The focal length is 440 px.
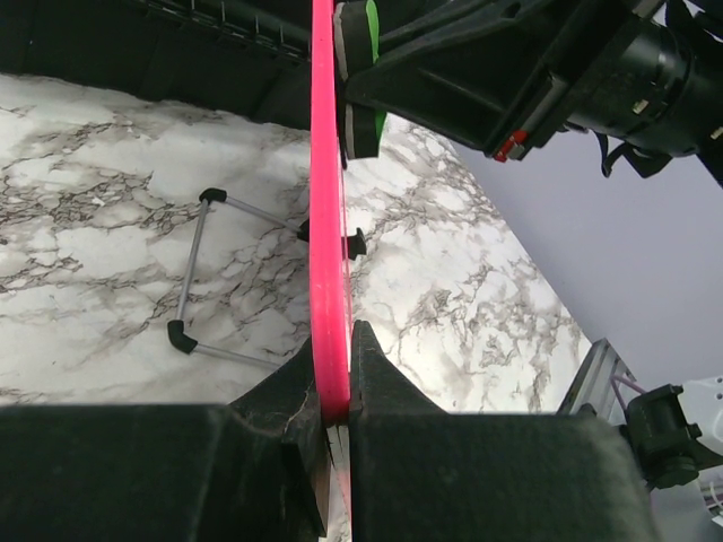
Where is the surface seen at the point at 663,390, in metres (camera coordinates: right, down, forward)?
(0.329, 0.125, 0.480)

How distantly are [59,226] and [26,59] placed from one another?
13.6 centimetres

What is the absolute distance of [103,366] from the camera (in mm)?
269

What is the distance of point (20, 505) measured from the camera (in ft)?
0.103

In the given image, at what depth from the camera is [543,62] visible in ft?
0.645

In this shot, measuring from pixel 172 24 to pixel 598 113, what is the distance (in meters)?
0.302

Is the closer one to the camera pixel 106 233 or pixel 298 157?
pixel 106 233

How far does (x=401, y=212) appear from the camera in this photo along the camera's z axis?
0.587 m

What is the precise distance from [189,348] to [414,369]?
225mm

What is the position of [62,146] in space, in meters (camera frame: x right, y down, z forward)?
(-0.225, -0.097, 0.327)

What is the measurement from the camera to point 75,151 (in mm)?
331

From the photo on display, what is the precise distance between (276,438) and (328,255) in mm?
46

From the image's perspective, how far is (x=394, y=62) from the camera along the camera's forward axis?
203 mm

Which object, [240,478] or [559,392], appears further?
[559,392]

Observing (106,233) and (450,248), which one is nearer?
(106,233)

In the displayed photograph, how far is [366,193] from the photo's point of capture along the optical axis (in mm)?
555

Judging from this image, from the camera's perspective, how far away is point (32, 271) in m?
0.271

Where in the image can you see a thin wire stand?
(190, 273)
